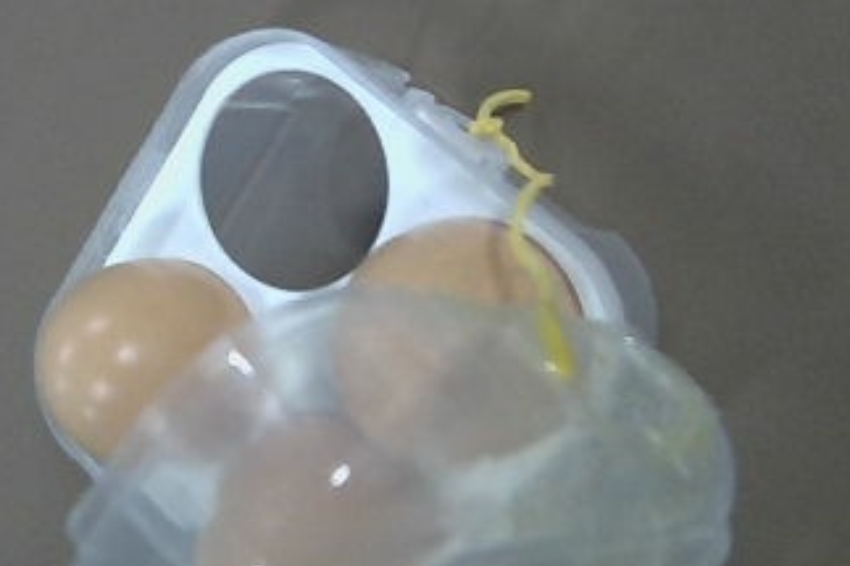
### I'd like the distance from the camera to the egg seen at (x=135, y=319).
Looks like 21.9 cm.

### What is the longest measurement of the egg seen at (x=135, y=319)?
I'd put the egg seen at (x=135, y=319) at 3.9 cm.

